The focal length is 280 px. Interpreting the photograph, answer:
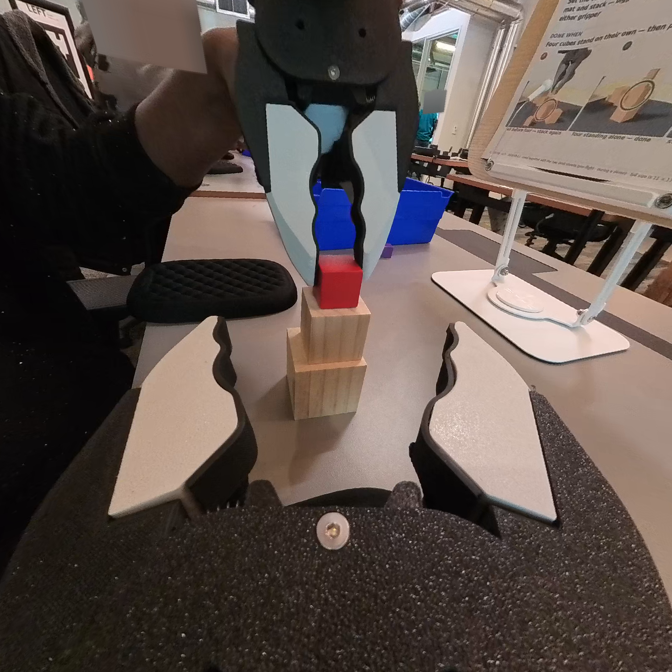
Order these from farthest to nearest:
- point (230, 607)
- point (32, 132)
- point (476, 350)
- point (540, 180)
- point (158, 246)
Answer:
point (158, 246), point (540, 180), point (32, 132), point (476, 350), point (230, 607)

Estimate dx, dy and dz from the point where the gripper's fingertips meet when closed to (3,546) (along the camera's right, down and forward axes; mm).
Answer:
(-198, 134, 24)

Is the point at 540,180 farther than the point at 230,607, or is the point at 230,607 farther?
the point at 540,180

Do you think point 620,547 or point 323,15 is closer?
point 620,547

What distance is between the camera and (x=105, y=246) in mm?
314

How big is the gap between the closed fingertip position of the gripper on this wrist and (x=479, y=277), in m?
0.418

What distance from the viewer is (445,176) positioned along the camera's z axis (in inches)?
89.44

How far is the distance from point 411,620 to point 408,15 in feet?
23.501

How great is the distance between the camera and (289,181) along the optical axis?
0.149 meters

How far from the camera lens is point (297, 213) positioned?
0.504 ft

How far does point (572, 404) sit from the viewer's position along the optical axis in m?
0.258

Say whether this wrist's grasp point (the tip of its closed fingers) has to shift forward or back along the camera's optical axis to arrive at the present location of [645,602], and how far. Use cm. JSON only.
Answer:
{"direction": "back", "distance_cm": 9.9}

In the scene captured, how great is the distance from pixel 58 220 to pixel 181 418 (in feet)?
1.099

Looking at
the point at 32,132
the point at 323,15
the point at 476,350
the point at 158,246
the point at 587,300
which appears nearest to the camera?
the point at 476,350

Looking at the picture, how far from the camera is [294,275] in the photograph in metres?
0.411

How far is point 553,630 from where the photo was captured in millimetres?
39

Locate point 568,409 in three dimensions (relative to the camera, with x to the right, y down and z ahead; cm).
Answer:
(20.8, 6.6, 25.2)

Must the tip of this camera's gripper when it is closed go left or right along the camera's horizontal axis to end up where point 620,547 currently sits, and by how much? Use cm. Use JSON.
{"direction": "right", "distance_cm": 5.1}

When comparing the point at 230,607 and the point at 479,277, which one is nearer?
the point at 230,607

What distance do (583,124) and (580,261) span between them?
336.0cm

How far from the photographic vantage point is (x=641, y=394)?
0.918 feet

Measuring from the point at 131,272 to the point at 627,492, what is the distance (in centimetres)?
133.8

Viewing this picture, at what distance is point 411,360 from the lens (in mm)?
285

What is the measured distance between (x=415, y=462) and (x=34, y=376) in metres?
0.293

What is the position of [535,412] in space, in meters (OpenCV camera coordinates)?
(0.055, 0.021, 0.077)

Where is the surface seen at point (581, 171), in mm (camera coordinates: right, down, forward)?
(249, -168, 287)

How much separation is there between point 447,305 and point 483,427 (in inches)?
13.48
